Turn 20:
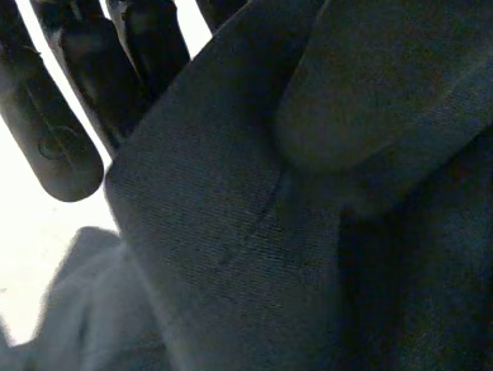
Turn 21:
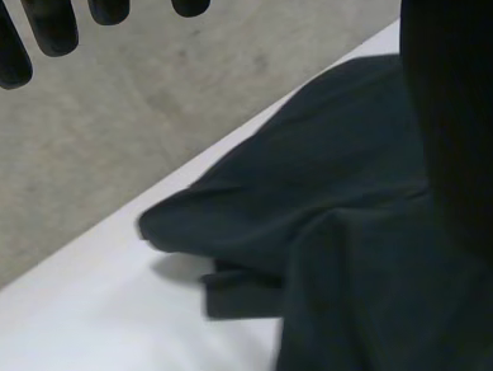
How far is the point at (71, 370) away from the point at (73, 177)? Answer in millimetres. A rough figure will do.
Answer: 350 millimeters.
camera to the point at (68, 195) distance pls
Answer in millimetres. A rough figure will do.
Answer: 733 millimeters.
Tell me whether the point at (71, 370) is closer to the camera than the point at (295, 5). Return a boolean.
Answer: True
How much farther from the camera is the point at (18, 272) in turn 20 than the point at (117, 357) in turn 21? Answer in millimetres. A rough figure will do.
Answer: 96 millimeters.
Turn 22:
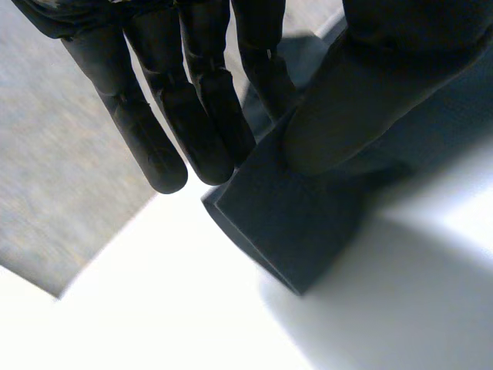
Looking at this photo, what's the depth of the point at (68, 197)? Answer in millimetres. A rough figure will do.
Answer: 601 millimeters.
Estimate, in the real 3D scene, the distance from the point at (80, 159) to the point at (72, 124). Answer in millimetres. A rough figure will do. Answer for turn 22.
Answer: 69 millimeters.
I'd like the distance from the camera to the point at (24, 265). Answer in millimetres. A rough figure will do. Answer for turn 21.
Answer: 718 millimeters.
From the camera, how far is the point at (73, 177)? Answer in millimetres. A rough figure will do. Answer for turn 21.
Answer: 733 millimeters.
